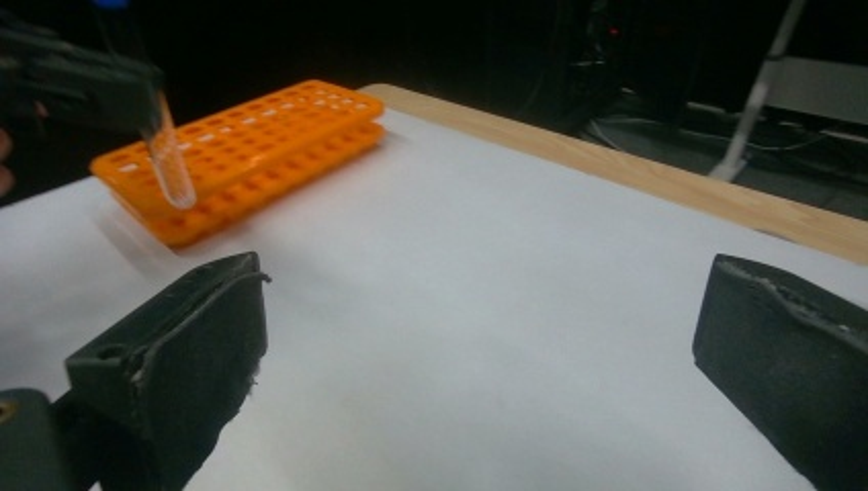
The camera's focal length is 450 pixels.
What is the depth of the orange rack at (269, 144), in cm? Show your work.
True size: about 23.3 cm
Edges: (126, 207), (379, 114)
Size in pixels = sqrt((379 - 126)^2 + (207 - 114)^2) = 270 px
Distance = focal length * true size / size in pixels = 450 * 23.3 / 270 = 38.8 cm
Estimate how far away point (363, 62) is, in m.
1.523
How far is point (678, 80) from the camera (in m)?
1.526
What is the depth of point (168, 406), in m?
0.060
